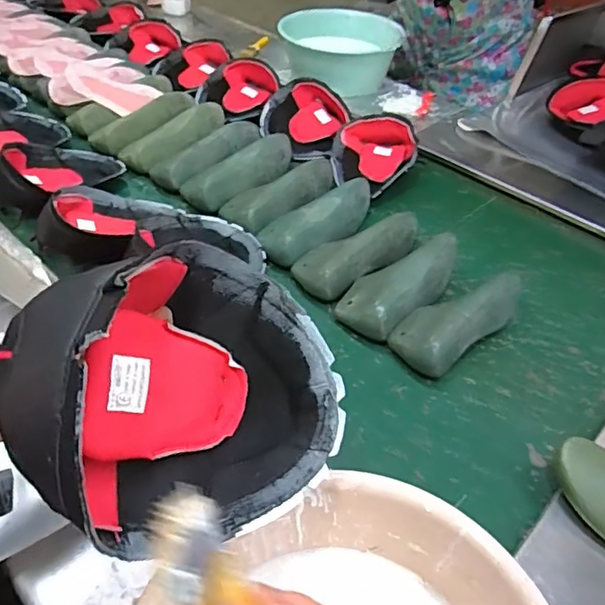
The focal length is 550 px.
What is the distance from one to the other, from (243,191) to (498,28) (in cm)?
84.0

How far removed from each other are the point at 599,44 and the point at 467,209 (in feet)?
2.819

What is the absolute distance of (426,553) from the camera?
0.474m

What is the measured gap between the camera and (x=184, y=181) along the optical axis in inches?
40.34

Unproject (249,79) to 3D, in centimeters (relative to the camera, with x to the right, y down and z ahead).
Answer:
(-13.4, -56.2, 139.0)

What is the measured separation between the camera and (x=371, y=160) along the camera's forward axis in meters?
1.169

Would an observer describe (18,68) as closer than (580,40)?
Yes

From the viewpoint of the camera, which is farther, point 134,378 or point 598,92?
point 598,92

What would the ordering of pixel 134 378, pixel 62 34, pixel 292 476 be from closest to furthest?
pixel 134 378
pixel 292 476
pixel 62 34

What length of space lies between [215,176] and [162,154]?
15.6 centimetres

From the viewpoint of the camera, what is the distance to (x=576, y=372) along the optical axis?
0.794 metres

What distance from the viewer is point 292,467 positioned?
0.403m

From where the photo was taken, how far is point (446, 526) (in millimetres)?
454

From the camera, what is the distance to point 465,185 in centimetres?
115.9

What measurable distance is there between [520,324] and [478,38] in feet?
2.911

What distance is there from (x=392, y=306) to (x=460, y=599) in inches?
16.28

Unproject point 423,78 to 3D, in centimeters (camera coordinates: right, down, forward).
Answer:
(33.4, -61.9, 152.7)

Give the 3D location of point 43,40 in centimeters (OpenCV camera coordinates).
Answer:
(-67.1, -68.0, 142.0)

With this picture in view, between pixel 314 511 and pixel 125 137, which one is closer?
pixel 314 511

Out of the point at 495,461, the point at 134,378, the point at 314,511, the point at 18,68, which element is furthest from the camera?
the point at 18,68

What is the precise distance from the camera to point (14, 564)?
504 mm

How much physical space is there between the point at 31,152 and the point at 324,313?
0.663 metres

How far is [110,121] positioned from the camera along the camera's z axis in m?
1.183
